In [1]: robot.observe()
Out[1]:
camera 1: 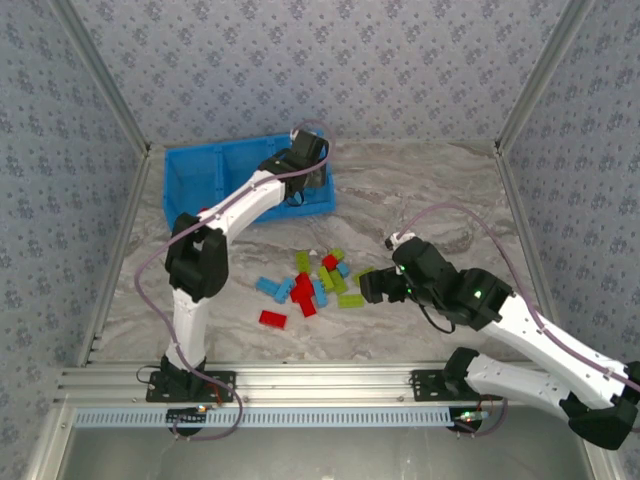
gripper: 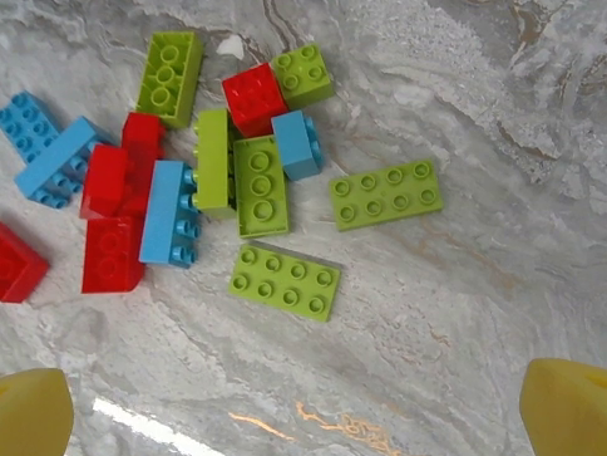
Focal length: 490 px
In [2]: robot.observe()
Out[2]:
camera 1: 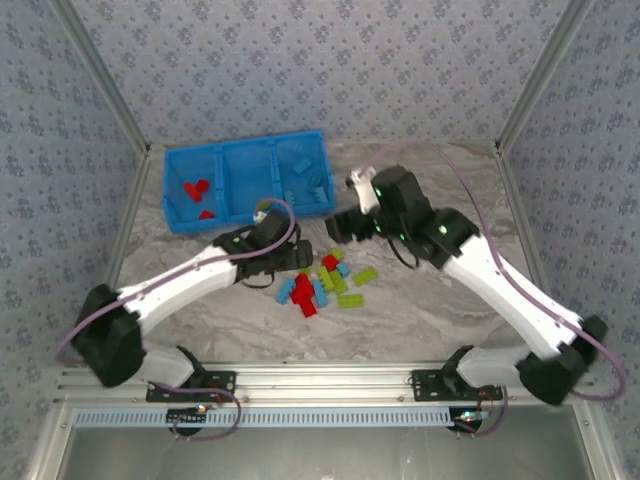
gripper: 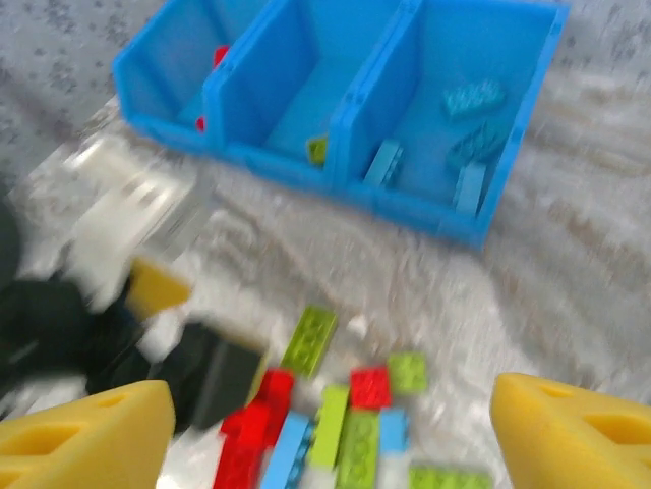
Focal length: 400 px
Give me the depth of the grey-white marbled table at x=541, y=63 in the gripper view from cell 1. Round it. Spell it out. Thirty centimetres.
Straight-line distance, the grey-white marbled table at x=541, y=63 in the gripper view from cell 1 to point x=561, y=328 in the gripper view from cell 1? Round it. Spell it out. Sixteen centimetres.
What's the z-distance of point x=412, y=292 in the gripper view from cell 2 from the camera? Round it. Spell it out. Forty centimetres.
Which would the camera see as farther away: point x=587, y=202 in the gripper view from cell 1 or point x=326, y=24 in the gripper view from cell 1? Point x=326, y=24 in the gripper view from cell 1.
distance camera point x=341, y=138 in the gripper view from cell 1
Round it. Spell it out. Thirty-two centimetres.
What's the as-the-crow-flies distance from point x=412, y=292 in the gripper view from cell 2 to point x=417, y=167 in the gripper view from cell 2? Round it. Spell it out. Fifteen centimetres.
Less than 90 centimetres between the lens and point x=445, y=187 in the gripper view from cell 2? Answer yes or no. Yes.
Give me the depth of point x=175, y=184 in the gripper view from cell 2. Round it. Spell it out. Twenty-one centimetres.
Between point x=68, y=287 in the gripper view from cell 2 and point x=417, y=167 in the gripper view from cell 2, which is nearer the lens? Point x=68, y=287 in the gripper view from cell 2.
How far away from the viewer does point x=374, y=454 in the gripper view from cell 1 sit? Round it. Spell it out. Twenty-eight centimetres.
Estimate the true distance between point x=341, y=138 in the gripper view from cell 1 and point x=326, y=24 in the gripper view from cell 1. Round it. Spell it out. Nine centimetres.
